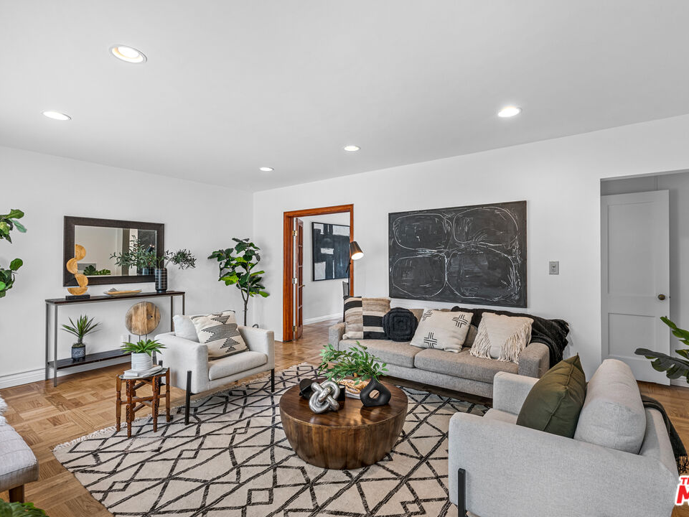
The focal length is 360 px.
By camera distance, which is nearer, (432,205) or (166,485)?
(166,485)

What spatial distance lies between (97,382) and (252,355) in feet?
6.47

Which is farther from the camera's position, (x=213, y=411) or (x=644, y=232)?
(x=644, y=232)

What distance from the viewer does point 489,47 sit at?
6.43ft

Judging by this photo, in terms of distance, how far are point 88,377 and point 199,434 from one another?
230 cm

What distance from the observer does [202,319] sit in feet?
10.9

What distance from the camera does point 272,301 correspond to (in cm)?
589

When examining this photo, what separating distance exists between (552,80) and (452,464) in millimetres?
2333

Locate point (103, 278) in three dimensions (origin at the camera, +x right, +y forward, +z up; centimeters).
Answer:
(-291, 442, -25)

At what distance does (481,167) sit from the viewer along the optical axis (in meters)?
3.86

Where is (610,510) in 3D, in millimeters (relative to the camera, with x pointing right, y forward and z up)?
(946, 1291, -894)

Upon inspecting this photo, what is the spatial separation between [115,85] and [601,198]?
452cm

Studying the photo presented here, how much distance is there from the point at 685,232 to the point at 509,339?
7.36 ft

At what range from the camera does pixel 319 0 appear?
161cm

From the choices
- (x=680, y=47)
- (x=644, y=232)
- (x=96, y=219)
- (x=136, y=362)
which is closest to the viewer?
(x=680, y=47)

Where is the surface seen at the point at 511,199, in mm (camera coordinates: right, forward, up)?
(1689, 3679, 599)

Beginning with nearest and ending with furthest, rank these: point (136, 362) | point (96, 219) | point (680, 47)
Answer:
point (680, 47), point (136, 362), point (96, 219)

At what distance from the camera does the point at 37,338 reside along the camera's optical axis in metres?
3.95

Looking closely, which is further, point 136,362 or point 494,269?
point 494,269

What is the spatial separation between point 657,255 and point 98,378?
6044 mm

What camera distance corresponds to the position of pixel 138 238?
4.74 meters

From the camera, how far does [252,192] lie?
6.13 meters

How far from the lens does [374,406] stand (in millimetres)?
2325
